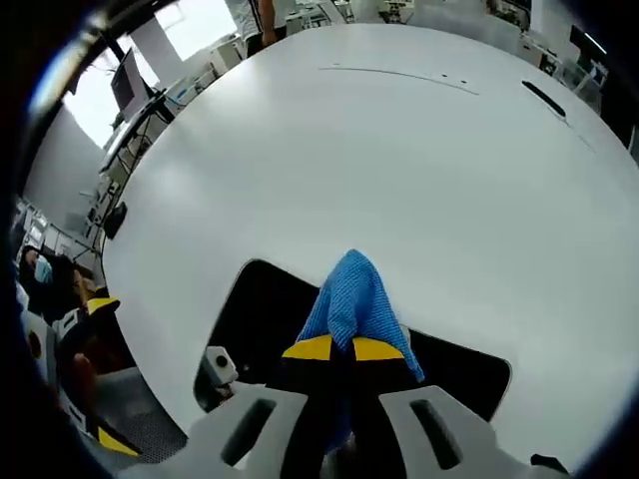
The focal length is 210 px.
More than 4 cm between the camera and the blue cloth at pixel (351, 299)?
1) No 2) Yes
2)
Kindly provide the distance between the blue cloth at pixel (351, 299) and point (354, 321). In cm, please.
1.1 cm
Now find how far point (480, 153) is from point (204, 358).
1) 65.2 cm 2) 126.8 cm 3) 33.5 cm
3)
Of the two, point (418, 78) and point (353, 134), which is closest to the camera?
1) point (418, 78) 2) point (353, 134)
2)
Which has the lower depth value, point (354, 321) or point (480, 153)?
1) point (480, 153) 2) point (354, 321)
2)
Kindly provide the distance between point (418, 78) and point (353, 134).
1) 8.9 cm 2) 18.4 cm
2)
